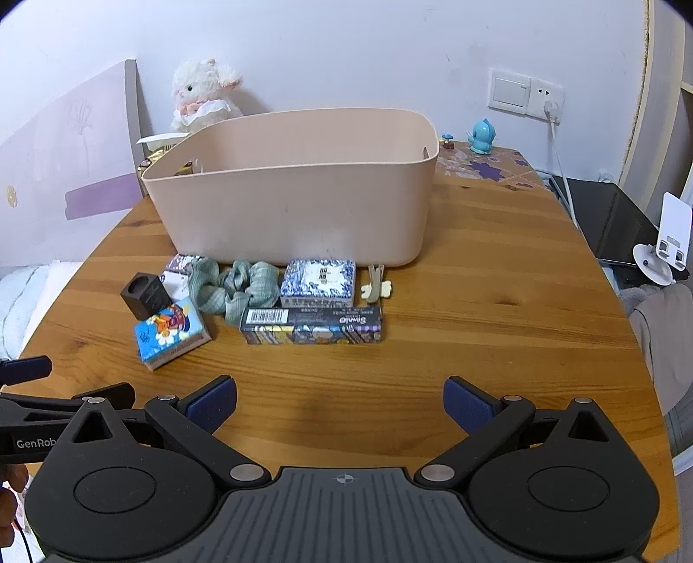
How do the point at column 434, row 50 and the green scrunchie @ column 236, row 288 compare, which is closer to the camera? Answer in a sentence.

The green scrunchie @ column 236, row 288 is closer to the camera.

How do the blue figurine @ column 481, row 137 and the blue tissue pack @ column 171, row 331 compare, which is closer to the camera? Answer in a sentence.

The blue tissue pack is closer to the camera.

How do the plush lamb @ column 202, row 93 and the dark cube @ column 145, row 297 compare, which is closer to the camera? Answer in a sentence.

The dark cube is closer to the camera.

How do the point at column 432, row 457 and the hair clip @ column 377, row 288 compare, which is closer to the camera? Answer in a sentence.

The point at column 432, row 457 is closer to the camera.

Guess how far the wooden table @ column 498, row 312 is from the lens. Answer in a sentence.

It's 27.6 centimetres away.

